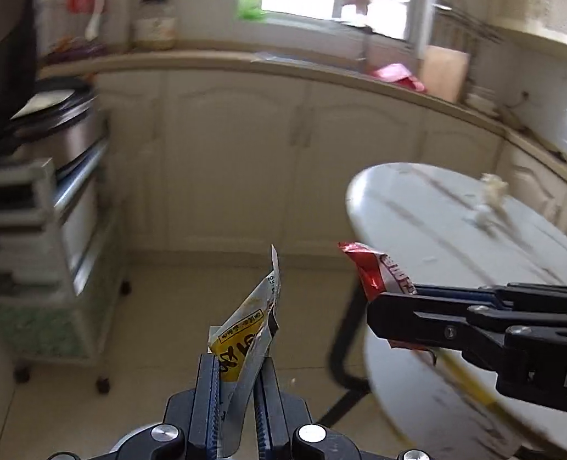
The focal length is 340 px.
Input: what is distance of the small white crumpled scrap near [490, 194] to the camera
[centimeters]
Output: 48.3 centimeters.
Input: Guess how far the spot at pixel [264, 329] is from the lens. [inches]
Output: 4.3 inches.
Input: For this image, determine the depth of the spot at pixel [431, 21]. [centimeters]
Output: 140.4 centimeters.
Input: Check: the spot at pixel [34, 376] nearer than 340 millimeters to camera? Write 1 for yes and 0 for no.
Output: 0
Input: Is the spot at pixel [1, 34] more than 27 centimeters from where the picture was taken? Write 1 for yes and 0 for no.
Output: 1
